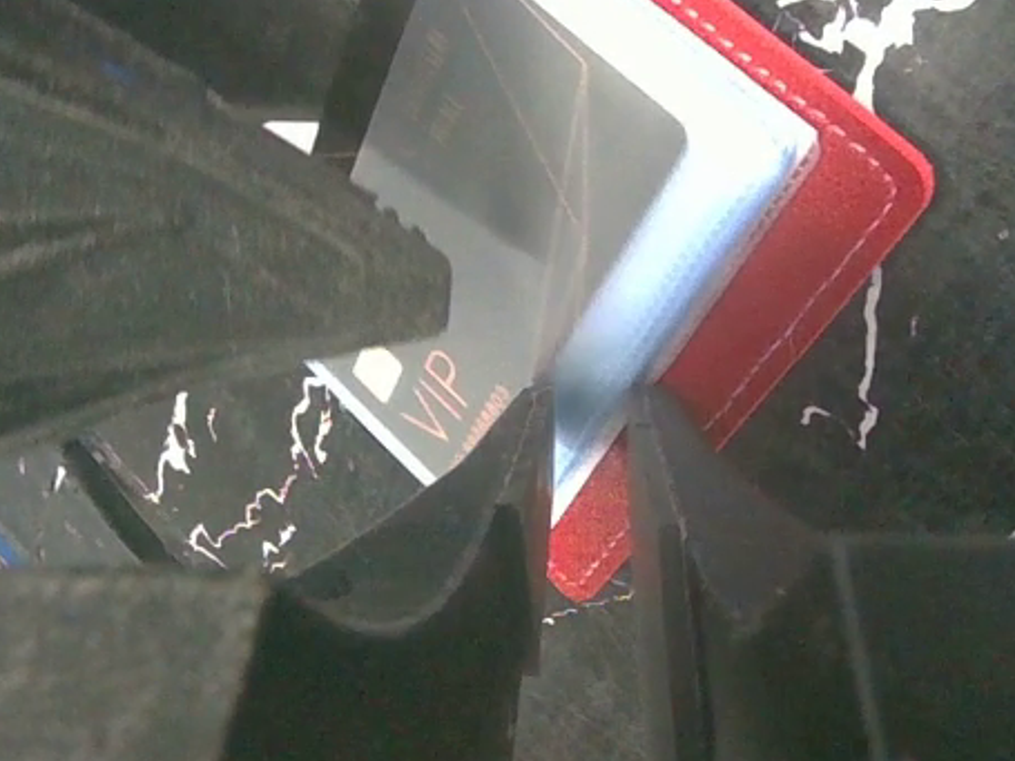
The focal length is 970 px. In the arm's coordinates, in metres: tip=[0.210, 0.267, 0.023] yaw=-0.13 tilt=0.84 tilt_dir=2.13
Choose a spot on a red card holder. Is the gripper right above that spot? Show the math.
Red card holder: at (866, 190)
Where the gripper would land: (627, 383)
Offset right in the image ~ 0.039 m
Offset up in the image ~ 0.035 m
Image right, in the arm's axes = (cos(yaw), sin(yaw)) = (cos(-0.13), sin(-0.13)) = (0.992, -0.130)
Image up, in the arm's axes = (-sin(yaw), cos(yaw)) = (0.130, 0.992)
Move = offset right * image right + offset up * image up = 0.039 * (0.992, -0.130) + 0.035 * (0.130, 0.992) = (0.043, 0.030) m
New position = tip + move = (0.210, 0.267) + (0.043, 0.030) = (0.253, 0.297) m
Distance to move = sqrt(0.043**2 + 0.030**2) = 0.052 m
Lined up (within 0.02 m)? 0.052 >= 0.02, so no
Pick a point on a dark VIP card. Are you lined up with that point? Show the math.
Dark VIP card: at (498, 135)
Where the gripper would land: (627, 383)
Offset right in the image ~ -0.010 m
Offset up in the image ~ 0.041 m
Image right, in the arm's axes = (cos(yaw), sin(yaw)) = (cos(-0.13), sin(-0.13)) = (0.992, -0.130)
Image up, in the arm's axes = (-sin(yaw), cos(yaw)) = (0.130, 0.992)
Move = offset right * image right + offset up * image up = -0.010 * (0.992, -0.130) + 0.041 * (0.130, 0.992) = (-0.005, 0.042) m
New position = tip + move = (0.210, 0.267) + (-0.005, 0.042) = (0.205, 0.309) m
Distance to move = sqrt((-0.005)**2 + 0.042**2) = 0.042 m
Lined up (within 0.02 m)? 0.042 >= 0.02, so no
